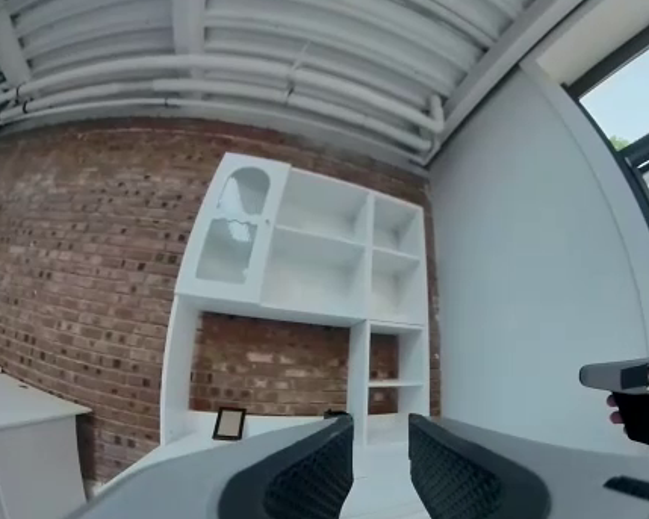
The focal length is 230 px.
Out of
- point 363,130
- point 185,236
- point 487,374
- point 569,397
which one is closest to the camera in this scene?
point 569,397

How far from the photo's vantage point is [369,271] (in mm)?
938

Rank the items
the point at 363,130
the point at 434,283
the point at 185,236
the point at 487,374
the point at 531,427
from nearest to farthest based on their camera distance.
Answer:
the point at 531,427, the point at 487,374, the point at 185,236, the point at 434,283, the point at 363,130

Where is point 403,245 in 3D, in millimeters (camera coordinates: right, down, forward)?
(433, -85, 1234)

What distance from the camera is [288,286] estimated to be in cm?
108.5

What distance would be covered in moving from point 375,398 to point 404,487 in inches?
24.72

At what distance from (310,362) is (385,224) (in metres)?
0.856

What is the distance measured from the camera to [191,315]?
86.1cm

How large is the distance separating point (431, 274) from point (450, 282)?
153mm

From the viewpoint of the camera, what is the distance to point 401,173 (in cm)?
169.8

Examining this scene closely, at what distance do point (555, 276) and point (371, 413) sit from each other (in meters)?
1.053

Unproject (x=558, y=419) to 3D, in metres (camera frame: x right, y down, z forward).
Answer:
(0.815, 0.547, 0.410)

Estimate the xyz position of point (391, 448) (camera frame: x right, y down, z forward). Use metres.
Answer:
(0.215, 0.684, 0.629)

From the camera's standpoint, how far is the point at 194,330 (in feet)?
2.959

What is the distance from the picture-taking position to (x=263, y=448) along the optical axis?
0.224 ft

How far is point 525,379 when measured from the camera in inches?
23.94

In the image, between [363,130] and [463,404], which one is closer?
[463,404]

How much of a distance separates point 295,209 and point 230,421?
1018 mm

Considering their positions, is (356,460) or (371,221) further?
(371,221)

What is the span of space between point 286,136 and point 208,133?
0.519 metres

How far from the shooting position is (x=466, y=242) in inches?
46.26

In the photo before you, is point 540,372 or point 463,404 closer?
point 540,372

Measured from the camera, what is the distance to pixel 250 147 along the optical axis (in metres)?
1.464
